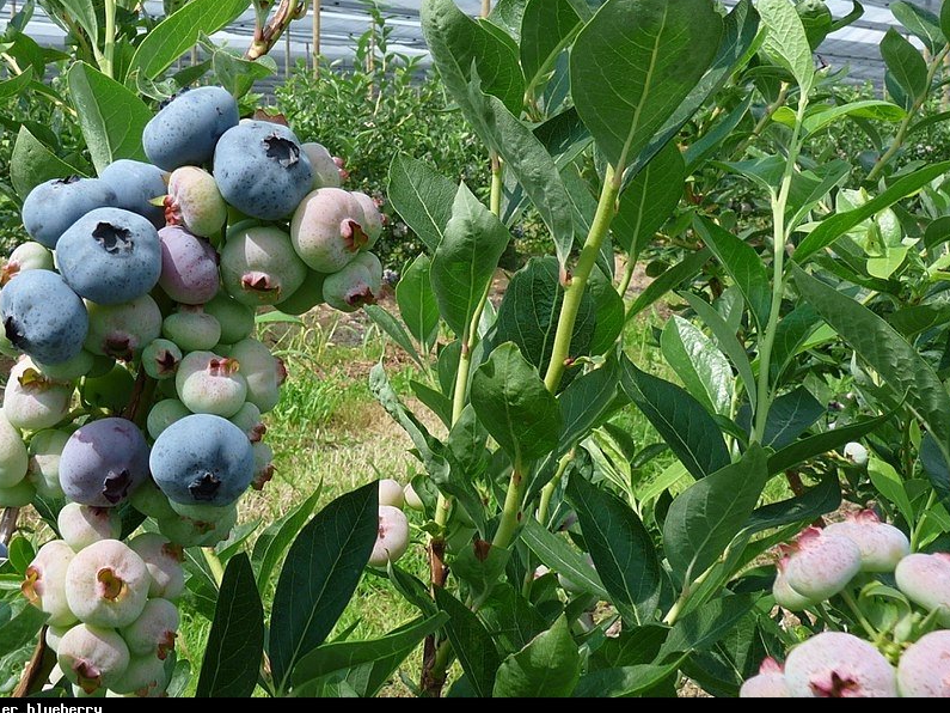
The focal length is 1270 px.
Q1. Hey, which is nearer the camera, the green stem near 582,276 or the unripe green blueberry near 838,669? Reply in plain English.
A1. Looking at the green stem near 582,276 and the unripe green blueberry near 838,669, the camera sits closer to the unripe green blueberry.

Q2. What depth would a depth sensor at the camera report for the ripe blue blueberry near 110,256? Reply in plain English.
A2. From where the picture was taken, the ripe blue blueberry near 110,256 is about 23.2 cm away.

Q3. the depth at the cluster of blueberries near 157,363? Reply in plain English.
A3. The distance from the camera to the cluster of blueberries near 157,363 is 24.5 cm.

